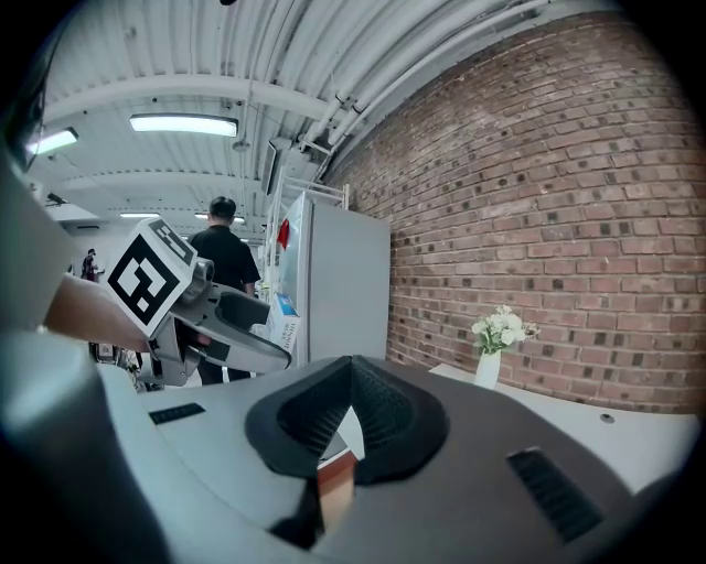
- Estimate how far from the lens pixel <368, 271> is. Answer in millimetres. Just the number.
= 1049
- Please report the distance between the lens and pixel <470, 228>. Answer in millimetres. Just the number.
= 685
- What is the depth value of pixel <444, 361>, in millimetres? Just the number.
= 745
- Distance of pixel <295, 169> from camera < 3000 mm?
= Yes.
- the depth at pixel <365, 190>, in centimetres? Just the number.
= 142.0
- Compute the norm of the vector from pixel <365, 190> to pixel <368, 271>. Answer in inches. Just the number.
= 33.5
